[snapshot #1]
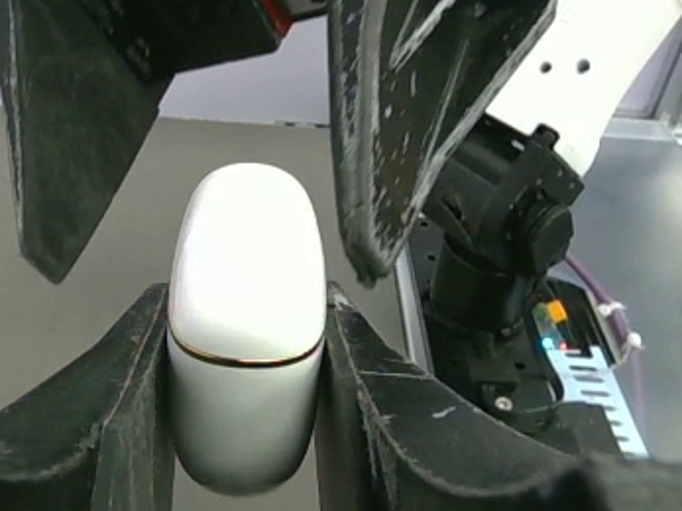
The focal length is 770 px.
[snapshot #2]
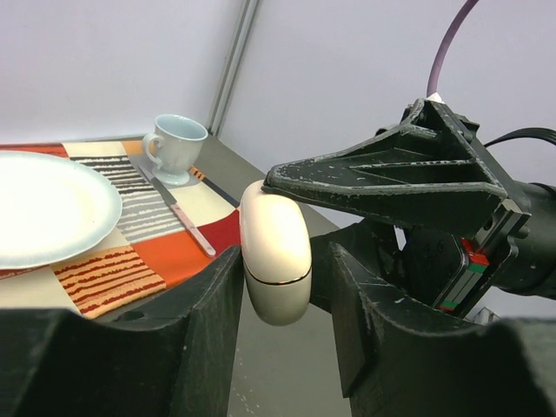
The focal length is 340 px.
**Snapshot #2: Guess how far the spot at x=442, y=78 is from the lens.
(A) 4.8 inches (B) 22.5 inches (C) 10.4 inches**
(B)

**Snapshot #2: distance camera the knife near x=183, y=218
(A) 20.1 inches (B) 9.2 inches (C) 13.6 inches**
(A)

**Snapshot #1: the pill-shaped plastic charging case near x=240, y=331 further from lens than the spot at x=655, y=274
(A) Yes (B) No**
(B)

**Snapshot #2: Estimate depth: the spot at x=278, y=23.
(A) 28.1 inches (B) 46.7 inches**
(A)

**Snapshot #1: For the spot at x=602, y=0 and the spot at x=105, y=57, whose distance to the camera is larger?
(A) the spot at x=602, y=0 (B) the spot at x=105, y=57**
(A)

